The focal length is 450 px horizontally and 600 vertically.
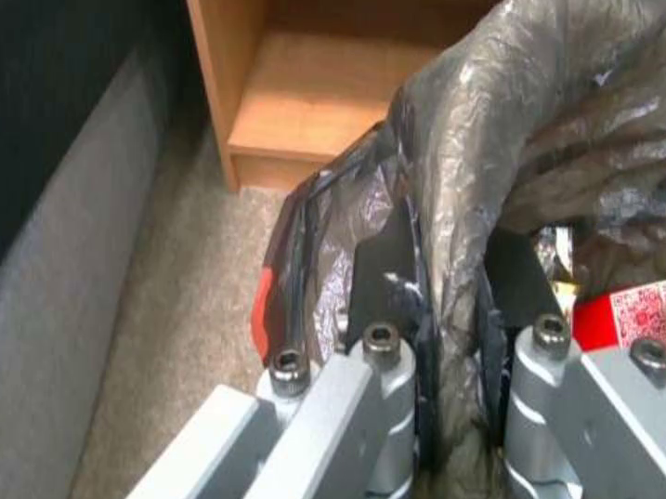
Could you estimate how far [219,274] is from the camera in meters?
0.562

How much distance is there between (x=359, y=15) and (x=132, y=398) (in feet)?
1.684

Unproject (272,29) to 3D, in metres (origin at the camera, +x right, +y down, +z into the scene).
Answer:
(-0.090, -0.250, 0.682)

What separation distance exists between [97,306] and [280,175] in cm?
24.0

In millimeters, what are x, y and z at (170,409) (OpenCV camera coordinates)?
(-167, 124, 485)

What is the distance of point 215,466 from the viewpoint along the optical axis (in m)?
0.077

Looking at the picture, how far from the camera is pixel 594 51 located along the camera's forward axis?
155mm

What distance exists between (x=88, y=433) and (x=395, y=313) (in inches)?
18.35

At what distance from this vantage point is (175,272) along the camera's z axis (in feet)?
1.849

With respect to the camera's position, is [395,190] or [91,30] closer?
[395,190]

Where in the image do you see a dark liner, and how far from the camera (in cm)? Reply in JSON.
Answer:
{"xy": [581, 125], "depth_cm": 17.6}

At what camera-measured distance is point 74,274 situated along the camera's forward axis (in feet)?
1.426

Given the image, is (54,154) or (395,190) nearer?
(395,190)

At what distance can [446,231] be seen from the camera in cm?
11.2

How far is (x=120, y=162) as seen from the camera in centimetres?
51.5

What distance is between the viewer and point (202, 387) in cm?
49.5

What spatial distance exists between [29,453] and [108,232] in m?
0.178

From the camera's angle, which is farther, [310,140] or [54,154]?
[310,140]
